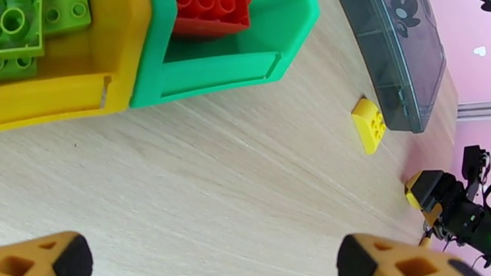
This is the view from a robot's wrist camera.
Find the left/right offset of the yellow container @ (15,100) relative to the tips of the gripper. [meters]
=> left by 0.095 meters
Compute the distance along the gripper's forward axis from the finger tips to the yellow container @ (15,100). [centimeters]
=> 6.0 centimeters
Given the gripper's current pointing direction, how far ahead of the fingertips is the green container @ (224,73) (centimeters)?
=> 13.1 centimeters
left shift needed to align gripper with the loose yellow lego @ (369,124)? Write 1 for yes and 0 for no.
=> 0
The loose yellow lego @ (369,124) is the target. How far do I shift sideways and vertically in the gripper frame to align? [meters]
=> right by 0.178 meters; down by 0.104 meters
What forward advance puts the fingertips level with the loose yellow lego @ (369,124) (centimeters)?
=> 22.8 centimeters
